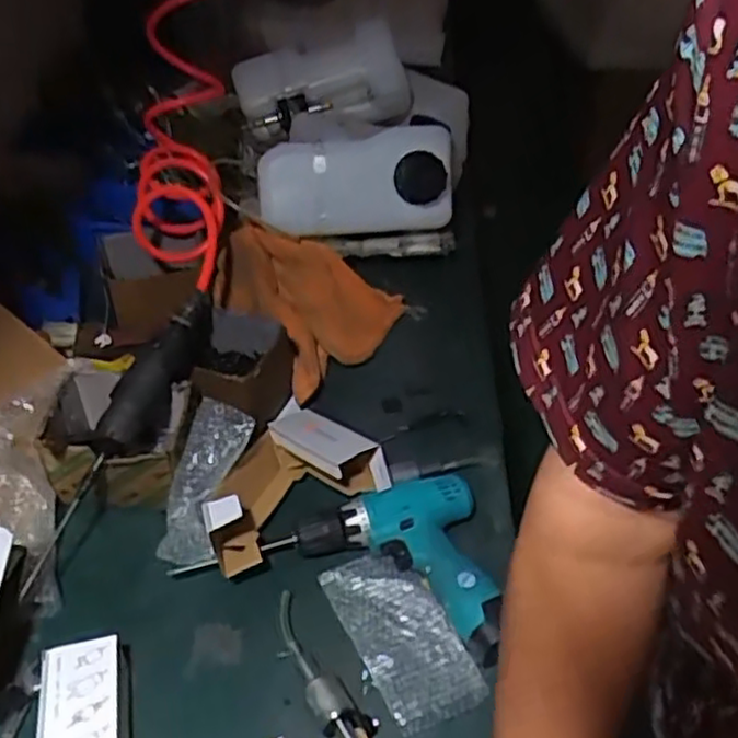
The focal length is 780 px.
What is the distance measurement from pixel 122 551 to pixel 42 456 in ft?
0.42

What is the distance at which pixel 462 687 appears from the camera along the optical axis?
27.01 inches

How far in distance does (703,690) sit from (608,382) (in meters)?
0.29

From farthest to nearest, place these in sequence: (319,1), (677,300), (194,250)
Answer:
(319,1)
(194,250)
(677,300)

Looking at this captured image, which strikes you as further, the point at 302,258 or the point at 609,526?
the point at 302,258

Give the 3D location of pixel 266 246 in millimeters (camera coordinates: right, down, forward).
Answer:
(-133, -159, 1011)

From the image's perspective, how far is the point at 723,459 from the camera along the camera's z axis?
268mm

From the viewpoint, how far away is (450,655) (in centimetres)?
70.6

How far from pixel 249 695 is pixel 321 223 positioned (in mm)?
627

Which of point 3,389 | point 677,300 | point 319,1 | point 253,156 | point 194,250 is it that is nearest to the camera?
point 677,300

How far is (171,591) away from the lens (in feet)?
2.45

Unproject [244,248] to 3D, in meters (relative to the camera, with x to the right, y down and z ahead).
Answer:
(-0.164, -0.160, 1.026)

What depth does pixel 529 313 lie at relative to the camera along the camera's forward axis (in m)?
0.41

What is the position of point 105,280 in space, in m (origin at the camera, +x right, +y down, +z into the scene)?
(-0.339, -0.114, 0.999)

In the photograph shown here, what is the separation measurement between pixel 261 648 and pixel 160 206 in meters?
0.59

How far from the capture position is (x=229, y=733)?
26.03 inches

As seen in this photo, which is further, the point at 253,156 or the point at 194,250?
the point at 253,156

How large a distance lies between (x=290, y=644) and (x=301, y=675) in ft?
0.10

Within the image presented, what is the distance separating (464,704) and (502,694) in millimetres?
265

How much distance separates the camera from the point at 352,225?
1.10m

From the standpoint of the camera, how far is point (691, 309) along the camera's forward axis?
277mm

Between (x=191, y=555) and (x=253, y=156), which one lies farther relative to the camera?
(x=253, y=156)

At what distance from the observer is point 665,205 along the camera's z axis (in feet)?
0.92
